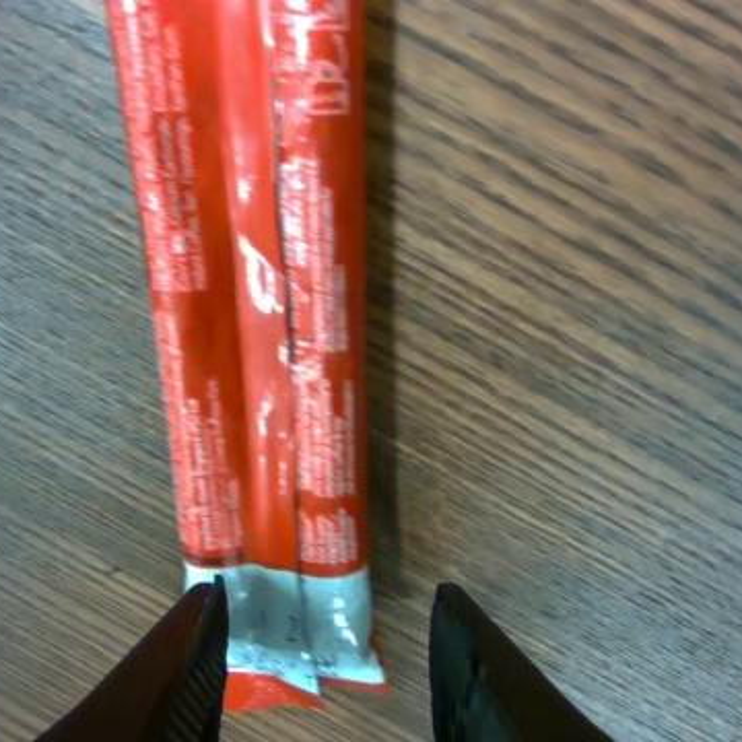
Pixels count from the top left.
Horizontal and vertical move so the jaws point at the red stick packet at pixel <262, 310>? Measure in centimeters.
1cm to the left, 4cm up
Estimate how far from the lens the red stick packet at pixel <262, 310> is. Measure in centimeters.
8cm
